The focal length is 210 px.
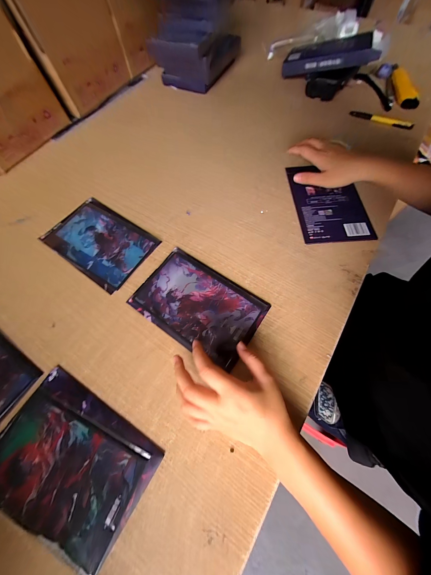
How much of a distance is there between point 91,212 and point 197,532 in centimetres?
48.4

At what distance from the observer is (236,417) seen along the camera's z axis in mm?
208

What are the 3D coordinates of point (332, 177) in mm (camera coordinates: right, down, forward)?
(202, -189, 353)

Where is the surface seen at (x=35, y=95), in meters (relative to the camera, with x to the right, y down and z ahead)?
(-0.377, -0.403, 0.434)

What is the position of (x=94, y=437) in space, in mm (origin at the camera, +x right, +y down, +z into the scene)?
(-145, 181, 248)

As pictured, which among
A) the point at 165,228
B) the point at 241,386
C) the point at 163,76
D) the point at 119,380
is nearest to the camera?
the point at 241,386

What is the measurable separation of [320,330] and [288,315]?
48mm

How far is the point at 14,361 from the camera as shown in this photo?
287 millimetres

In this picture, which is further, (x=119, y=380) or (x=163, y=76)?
(x=163, y=76)

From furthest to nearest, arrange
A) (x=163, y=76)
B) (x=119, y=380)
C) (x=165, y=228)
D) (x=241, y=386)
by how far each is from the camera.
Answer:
(x=163, y=76) > (x=165, y=228) > (x=119, y=380) > (x=241, y=386)

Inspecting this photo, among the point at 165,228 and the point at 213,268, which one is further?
the point at 165,228

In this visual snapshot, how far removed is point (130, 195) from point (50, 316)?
261mm

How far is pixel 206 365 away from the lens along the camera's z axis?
21.8 centimetres

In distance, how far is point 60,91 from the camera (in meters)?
0.475

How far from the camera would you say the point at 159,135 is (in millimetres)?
701

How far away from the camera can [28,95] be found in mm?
421

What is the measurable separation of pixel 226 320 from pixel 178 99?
66.4 cm

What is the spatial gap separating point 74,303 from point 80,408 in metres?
0.153

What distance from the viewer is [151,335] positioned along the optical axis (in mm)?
301

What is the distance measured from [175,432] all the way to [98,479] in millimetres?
94

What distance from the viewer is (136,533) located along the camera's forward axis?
8.62 inches

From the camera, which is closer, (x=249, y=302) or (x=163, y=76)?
(x=249, y=302)

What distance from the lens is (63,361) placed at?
291mm
